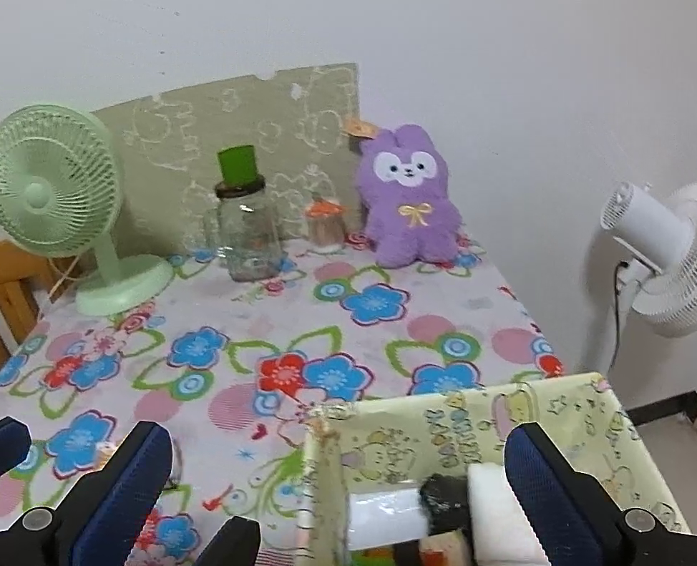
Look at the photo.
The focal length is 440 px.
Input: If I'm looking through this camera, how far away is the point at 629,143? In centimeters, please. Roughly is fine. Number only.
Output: 70
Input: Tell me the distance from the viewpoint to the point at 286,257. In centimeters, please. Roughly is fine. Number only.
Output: 69
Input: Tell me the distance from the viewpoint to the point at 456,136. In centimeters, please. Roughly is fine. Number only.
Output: 69
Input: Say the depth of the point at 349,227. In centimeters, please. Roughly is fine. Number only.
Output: 75
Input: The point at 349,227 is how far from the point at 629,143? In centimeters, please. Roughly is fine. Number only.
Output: 57
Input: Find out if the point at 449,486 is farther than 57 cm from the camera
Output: No
